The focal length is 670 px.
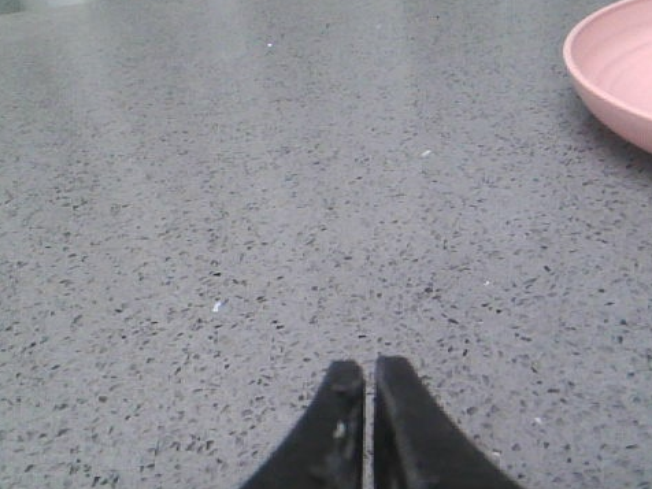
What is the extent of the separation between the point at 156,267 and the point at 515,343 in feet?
0.439

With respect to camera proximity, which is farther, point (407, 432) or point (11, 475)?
point (11, 475)

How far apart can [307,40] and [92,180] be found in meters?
0.196

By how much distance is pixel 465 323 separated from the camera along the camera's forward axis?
8.04 inches

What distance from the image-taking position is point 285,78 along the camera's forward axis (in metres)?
0.403

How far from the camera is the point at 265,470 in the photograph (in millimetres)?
77

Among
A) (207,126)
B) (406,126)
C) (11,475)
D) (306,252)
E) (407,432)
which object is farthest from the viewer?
(207,126)

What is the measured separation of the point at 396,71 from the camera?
0.386 metres

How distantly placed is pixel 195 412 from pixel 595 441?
0.106m

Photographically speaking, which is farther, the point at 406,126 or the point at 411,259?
the point at 406,126

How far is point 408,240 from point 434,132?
0.088 m

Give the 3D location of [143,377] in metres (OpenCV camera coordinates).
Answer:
(-0.054, 0.040, 0.206)

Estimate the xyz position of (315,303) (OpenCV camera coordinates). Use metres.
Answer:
(-0.003, 0.019, 0.223)

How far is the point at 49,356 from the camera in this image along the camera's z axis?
221 mm

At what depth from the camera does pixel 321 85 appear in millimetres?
384

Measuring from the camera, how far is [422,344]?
0.199 meters

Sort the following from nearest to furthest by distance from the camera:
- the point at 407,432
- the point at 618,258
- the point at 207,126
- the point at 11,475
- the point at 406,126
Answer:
the point at 407,432 → the point at 11,475 → the point at 618,258 → the point at 406,126 → the point at 207,126

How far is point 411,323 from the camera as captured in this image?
0.207 m

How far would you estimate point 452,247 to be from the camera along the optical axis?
23.7cm

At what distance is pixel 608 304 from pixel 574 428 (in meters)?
0.050

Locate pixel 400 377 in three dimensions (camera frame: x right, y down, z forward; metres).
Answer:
(0.012, 0.020, 0.103)

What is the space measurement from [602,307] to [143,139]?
0.814ft
